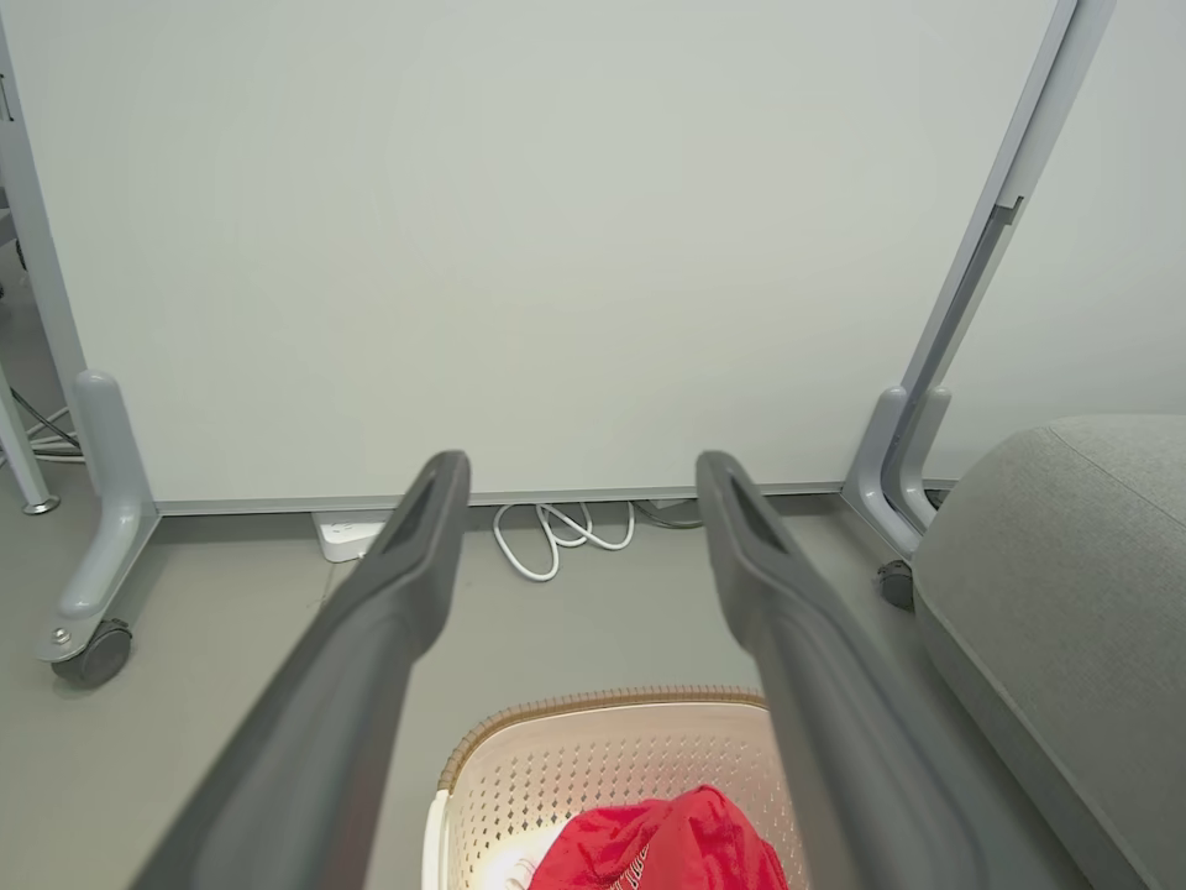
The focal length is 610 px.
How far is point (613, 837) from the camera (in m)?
0.469
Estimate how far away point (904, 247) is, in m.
0.715
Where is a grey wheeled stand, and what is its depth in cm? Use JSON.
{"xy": [84, 644], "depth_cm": 53.3}
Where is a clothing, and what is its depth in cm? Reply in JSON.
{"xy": [660, 844], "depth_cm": 41.8}
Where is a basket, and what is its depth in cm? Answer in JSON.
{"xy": [572, 755], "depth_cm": 46.6}
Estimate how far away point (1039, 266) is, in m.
0.770
